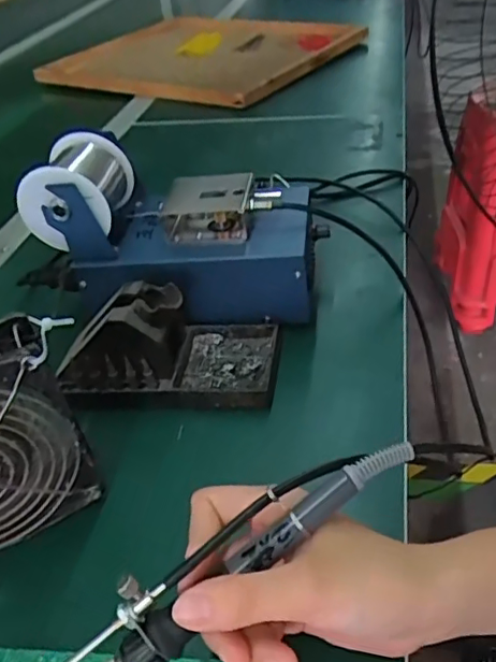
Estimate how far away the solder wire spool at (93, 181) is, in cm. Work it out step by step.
Edges: (120, 146), (37, 238)
Real size ≈ 9.4 cm
Size in pixels = √((120 − 37)² + (238 − 146)²) = 124 px
Focal length ≈ 610 px
Depth = focal length × real size / size in pixels = 610 × 9.4 / 124 = 46.2 cm
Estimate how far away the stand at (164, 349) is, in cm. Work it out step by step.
Edges: (62, 360), (277, 367)
Real size ≈ 15.5 cm
Size in pixels = √((277 − 62)² + (367 − 360)²) = 215 px
Depth = focal length × real size / size in pixels = 610 × 15.5 / 215 = 44.0 cm
